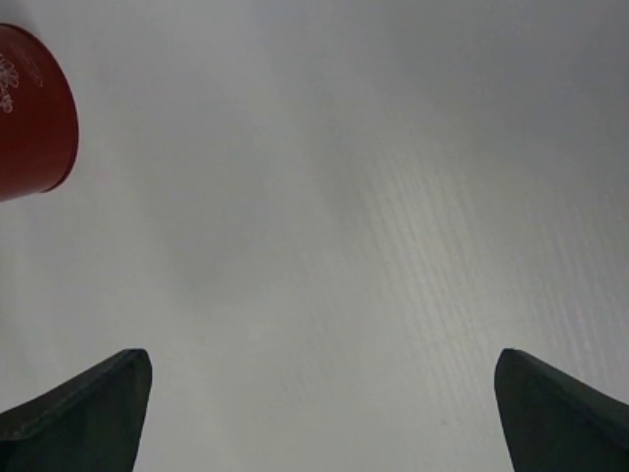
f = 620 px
In this image, the depth of the surface at (392, 195) is roughly 240 millimeters.
In this image, the depth of the surface at (477, 30) is roughly 208 millimeters.
In this image, the depth of the surface at (367, 378) is roughly 271 millimeters.
In this image, the depth of the surface at (592, 11) is roughly 191 millimeters.
